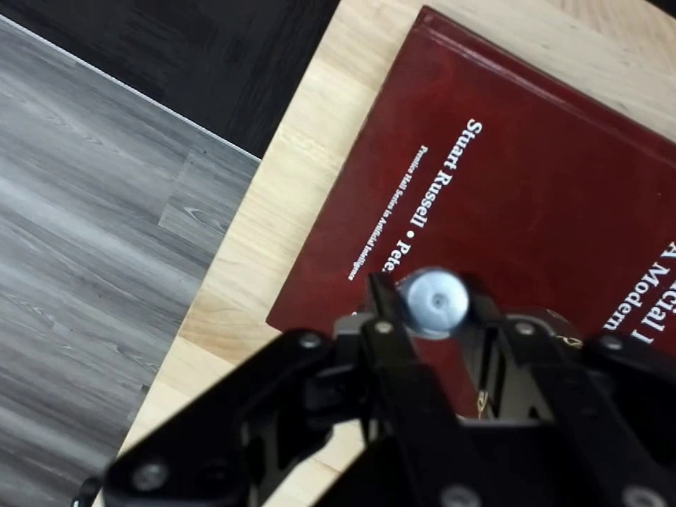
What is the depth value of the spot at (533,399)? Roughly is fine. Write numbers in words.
four inches
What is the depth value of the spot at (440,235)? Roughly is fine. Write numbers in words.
eleven inches
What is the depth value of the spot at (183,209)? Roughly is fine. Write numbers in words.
forty-nine inches
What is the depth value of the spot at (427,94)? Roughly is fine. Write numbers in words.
ten inches
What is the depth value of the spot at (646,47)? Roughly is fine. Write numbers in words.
eleven inches
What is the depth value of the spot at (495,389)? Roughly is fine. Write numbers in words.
five inches
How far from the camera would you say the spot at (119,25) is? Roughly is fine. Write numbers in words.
forty-four inches
